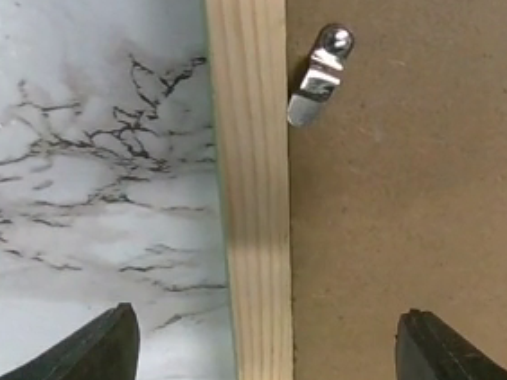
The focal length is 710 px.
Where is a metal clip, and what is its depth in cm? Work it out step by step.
Pixel: (329, 51)
Endpoints: (299, 126), (343, 27)
Size in the image = √((343 - 299)² + (126 - 27)²) = 108 px
True size ≈ 2.4 cm
Depth = focal length · true size / size in the image = 710 · 2.4 / 108 = 15.8 cm
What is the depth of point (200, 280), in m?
0.193
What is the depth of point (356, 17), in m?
0.151
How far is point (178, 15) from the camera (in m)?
0.151
